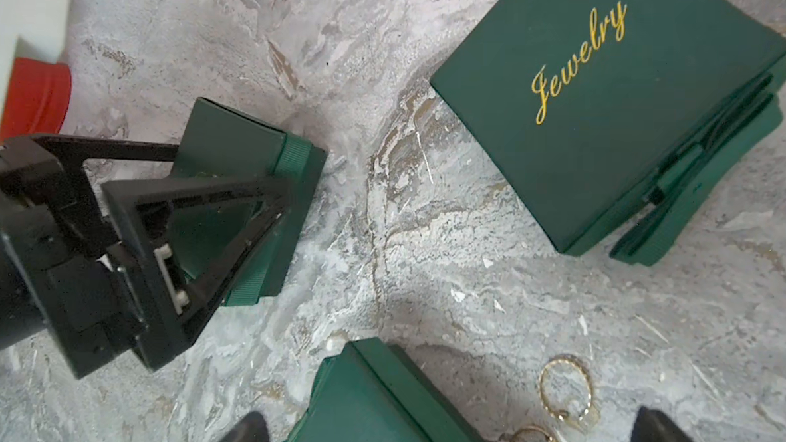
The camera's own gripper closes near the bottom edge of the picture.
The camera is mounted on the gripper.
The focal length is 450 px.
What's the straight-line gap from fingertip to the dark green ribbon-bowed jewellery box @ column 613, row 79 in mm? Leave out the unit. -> 110
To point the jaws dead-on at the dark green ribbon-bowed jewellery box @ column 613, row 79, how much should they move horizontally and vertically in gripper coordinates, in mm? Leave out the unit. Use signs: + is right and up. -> 50, 51
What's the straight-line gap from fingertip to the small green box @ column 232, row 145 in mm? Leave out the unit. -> 200
